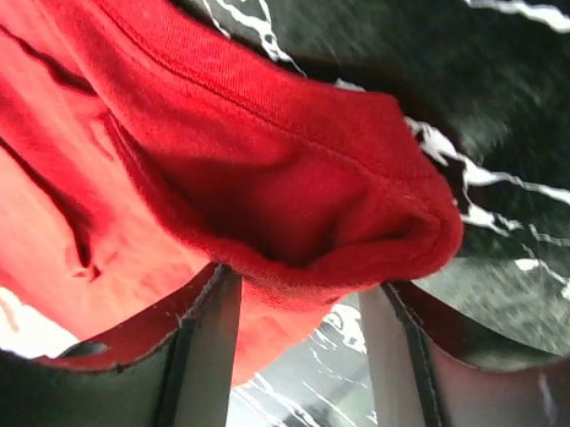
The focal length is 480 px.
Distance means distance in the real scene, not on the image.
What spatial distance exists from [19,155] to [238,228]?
15.5 cm

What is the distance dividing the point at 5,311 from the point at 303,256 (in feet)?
2.43

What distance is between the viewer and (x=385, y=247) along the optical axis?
12.3 cm

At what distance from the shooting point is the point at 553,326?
121mm

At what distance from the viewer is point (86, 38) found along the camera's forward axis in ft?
0.46

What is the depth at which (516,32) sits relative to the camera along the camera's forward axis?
0.08 metres

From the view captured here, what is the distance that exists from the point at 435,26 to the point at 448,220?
0.05 m

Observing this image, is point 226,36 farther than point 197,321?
Yes

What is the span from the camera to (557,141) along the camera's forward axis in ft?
0.29

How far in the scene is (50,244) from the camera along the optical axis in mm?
339

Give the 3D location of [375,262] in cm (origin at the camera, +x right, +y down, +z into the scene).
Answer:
(2.3, 1.3, 12.3)

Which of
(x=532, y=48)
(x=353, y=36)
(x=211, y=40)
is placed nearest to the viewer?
(x=532, y=48)

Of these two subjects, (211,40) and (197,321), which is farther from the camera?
(211,40)

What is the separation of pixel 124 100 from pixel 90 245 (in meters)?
0.16

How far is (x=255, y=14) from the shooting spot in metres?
0.11

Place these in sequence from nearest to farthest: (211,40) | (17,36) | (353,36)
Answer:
1. (353,36)
2. (211,40)
3. (17,36)

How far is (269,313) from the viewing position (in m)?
0.18

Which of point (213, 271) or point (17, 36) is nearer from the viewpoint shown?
point (213, 271)

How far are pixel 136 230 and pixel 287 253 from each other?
11.6 centimetres

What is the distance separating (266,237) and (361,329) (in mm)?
61

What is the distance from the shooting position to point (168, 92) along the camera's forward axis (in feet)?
0.45

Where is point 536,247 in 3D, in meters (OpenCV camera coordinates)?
(0.058, 0.008, 0.108)

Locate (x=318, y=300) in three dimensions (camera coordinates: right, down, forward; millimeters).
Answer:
(10, 26, 142)
